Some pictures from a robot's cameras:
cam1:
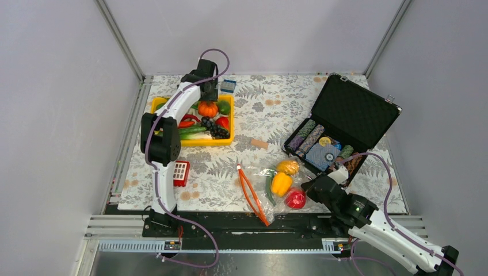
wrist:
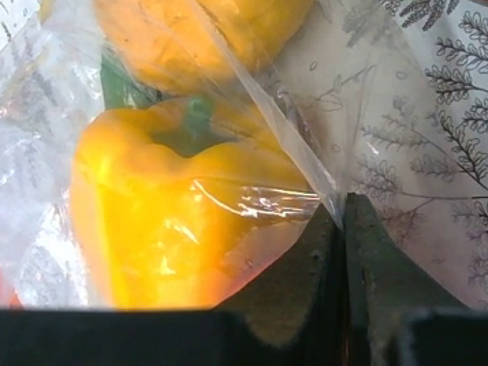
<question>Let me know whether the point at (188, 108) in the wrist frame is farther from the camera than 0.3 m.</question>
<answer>no</answer>
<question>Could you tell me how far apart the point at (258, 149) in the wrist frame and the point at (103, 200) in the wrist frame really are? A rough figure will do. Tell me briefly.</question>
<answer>roughly 0.05 m</answer>
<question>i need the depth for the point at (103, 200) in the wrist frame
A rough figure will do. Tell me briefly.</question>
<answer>Roughly 0.18 m.</answer>
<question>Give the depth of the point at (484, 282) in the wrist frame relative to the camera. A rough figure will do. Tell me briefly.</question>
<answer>About 0.17 m.</answer>
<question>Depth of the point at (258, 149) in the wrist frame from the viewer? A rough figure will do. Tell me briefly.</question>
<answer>Close to 0.18 m.</answer>
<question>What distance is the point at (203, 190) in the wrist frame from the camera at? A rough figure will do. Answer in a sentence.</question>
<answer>The camera is 0.17 m from the point at (203, 190) in the wrist frame.</answer>
